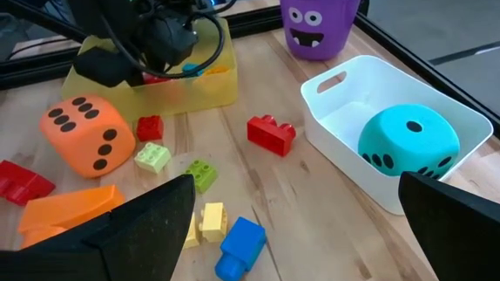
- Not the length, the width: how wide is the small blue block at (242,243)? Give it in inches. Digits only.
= 1.5
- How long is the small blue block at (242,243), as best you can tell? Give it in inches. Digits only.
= 2.3
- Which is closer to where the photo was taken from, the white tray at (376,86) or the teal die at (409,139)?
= teal die
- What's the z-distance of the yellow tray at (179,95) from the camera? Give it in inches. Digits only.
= 16.8
